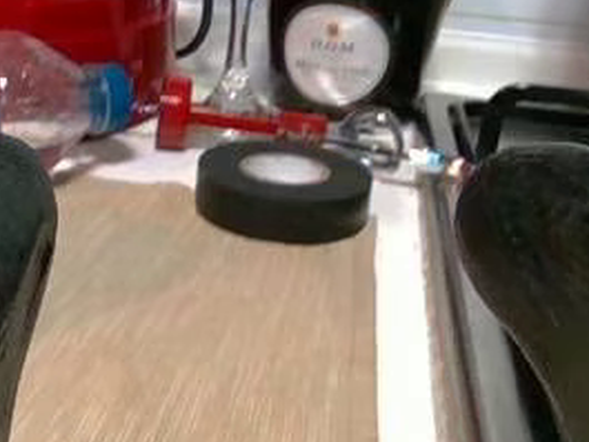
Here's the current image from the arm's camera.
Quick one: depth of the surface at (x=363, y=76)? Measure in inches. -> Around 19.3 in.
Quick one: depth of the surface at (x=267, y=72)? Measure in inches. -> Around 20.0 in.
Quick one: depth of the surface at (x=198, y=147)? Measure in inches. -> Around 17.7 in.
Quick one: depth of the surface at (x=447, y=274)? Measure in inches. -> Around 13.1 in.
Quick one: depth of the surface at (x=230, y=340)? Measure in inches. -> Around 10.9 in.
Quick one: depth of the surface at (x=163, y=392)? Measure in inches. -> Around 9.7 in.
